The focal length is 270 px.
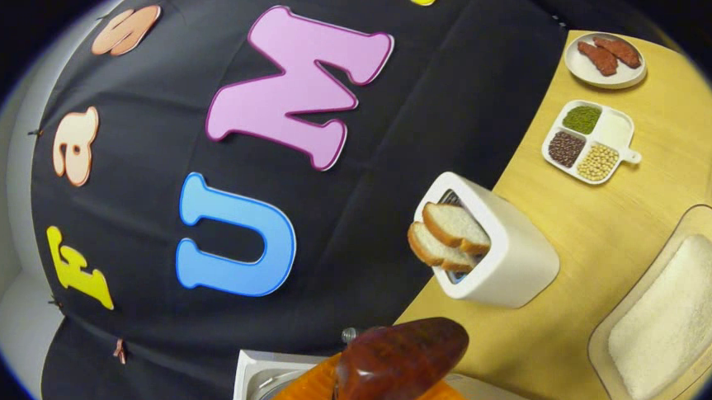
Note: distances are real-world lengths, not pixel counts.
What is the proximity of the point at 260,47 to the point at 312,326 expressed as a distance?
763 millimetres

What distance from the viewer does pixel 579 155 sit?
318 millimetres

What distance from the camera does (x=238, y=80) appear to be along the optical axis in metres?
0.435

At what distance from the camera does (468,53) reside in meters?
0.466

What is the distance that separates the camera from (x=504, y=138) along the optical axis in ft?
1.773

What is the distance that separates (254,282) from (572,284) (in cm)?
63.9

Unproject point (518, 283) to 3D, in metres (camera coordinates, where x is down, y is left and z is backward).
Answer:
(0.113, -0.209, -0.276)

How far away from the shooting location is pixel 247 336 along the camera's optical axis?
605 mm

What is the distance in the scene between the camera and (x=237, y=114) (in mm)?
456

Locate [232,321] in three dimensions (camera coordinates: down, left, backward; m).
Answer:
(0.360, 0.343, -0.592)

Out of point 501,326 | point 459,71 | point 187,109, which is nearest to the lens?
point 501,326

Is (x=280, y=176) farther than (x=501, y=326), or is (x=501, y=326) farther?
(x=280, y=176)

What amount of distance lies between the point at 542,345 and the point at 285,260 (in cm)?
53.9

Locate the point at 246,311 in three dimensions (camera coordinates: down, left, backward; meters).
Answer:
(0.318, 0.291, -0.591)

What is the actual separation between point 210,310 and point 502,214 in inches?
28.24

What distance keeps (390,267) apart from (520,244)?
15.37 inches

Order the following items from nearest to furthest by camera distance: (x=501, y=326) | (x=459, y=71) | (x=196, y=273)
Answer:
(x=501, y=326) < (x=459, y=71) < (x=196, y=273)

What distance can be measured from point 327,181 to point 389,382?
1.592 feet

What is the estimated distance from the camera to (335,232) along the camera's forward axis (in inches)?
22.20

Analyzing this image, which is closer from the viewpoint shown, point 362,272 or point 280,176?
point 280,176

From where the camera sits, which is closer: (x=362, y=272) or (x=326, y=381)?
(x=326, y=381)

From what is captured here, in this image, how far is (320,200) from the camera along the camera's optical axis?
538 millimetres

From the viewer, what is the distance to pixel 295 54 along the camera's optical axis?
1.426 feet
